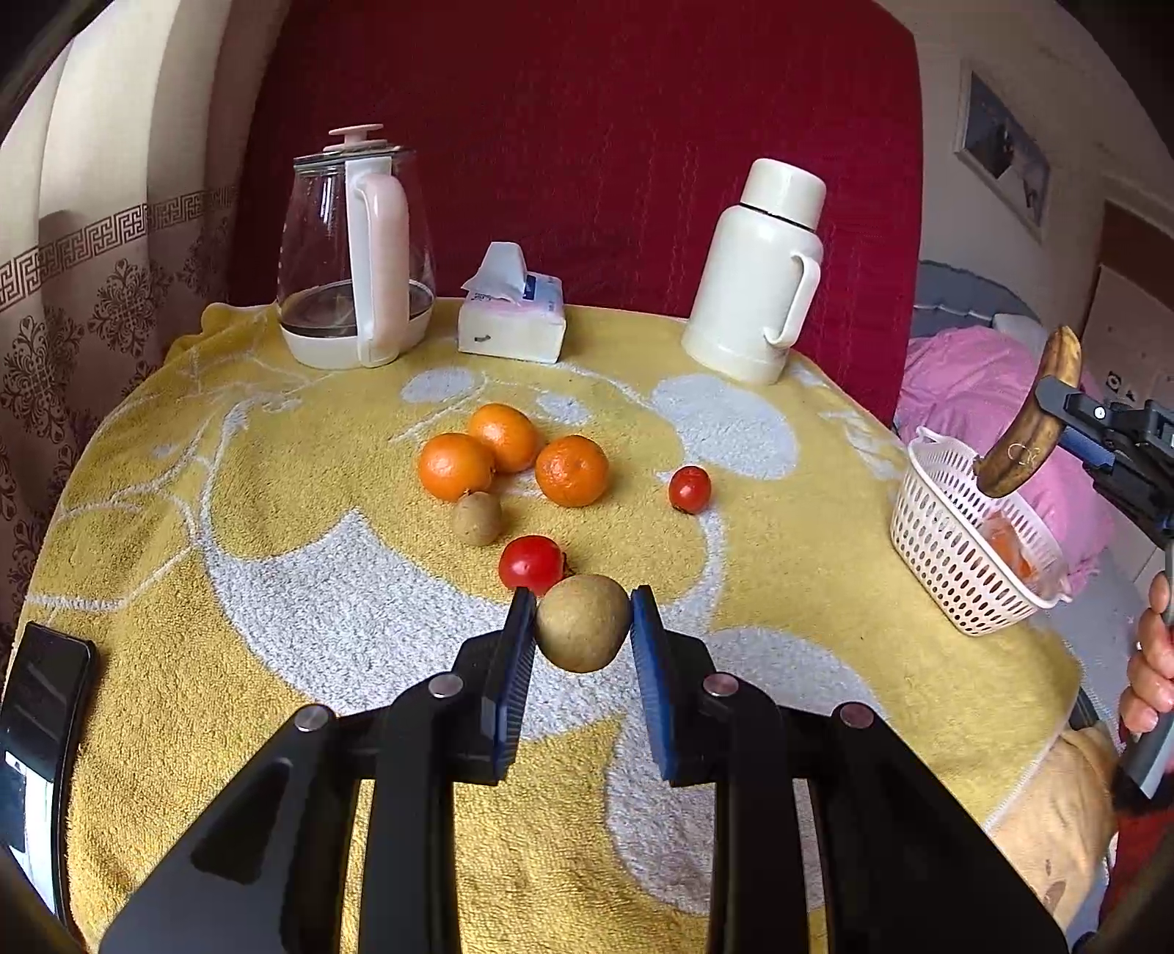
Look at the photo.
Out of the smaller brown fruit located at x=478, y=511 and the tissue pack located at x=511, y=312, the wider one in real life is the tissue pack.
In the photo, the red tomato located at x=690, y=488 appears, relative to the tissue pack located at x=511, y=312, more to the right.
The red tomato located at x=690, y=488 sits, compared with the white basket located at x=939, y=511, to the left in the photo.
toward the tissue pack located at x=511, y=312, the camera-relative depth direction for the smaller brown fruit located at x=478, y=511: farther
